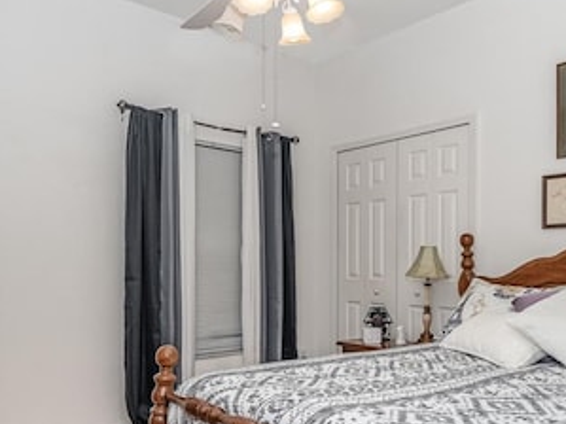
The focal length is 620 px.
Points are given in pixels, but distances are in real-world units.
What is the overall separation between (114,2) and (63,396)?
2.46 metres

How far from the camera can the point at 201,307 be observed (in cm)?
427

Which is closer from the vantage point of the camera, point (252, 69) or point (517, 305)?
point (517, 305)

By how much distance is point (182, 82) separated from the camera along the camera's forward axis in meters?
4.29

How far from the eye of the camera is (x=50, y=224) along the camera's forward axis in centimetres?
360

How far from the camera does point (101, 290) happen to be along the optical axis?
3785mm

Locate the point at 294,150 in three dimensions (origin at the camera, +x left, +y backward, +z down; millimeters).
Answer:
(-85, -4941, -475)

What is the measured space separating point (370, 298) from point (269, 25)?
2.08 meters

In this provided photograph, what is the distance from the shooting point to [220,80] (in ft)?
14.7

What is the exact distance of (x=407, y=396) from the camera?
1852 millimetres

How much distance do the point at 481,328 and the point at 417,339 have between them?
4.97ft

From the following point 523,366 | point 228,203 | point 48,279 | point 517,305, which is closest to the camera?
point 523,366

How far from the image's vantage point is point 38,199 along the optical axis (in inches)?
140

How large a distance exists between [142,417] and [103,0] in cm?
260

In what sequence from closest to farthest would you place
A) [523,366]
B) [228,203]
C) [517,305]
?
1. [523,366]
2. [517,305]
3. [228,203]

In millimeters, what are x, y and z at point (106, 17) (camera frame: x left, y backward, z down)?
(1105, -3946, -1201)

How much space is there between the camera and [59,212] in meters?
3.64

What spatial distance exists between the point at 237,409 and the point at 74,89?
259 centimetres

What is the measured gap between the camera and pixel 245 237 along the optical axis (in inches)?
175

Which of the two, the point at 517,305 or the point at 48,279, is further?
the point at 48,279

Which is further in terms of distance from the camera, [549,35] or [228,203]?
[228,203]

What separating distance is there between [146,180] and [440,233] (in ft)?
6.36

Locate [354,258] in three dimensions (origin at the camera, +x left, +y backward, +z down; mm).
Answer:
(-550, -4739, 367)
